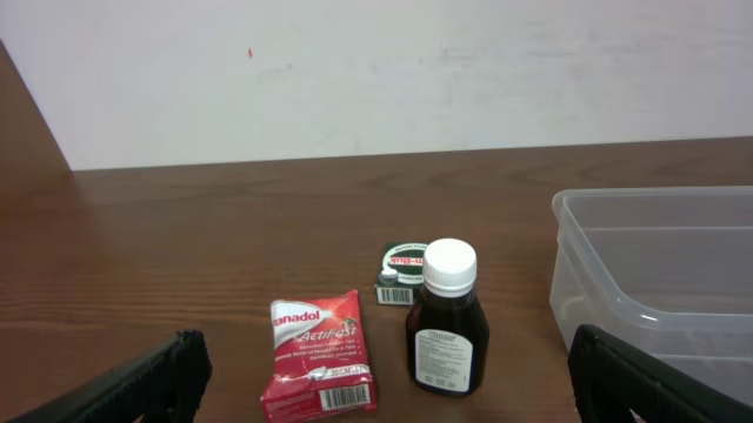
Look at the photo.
### The red Panadol pack — how much sideways and how much up or down to line up? (Unit: centimeters)
left: 3.6 cm / down: 13.0 cm

### From the TCP, which is closer: the small green box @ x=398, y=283 or the container @ x=652, y=281?
the small green box

### How far does the white cap sit to either side of the jaws? (Unit: centimeters)
right: 4.0 cm

### Please estimate how far the red Panadol pack lies ahead of the gripper tips along its pointing axis. (Unit: centimeters)
approximately 9.4 cm

